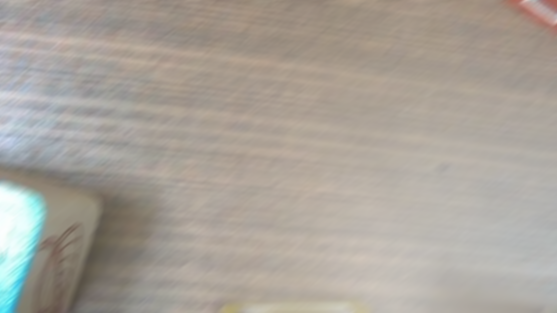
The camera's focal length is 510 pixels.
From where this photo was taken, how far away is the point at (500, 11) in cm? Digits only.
11.2
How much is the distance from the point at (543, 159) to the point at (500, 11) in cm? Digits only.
3.5
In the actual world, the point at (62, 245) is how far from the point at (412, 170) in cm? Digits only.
7.0
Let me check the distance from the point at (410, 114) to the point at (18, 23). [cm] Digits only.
8.3
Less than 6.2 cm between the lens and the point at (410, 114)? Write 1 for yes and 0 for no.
0
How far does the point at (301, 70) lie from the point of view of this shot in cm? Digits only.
10.8
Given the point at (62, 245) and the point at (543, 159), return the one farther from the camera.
point at (543, 159)
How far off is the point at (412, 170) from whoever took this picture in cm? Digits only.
10.8
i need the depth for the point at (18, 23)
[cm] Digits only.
10.5
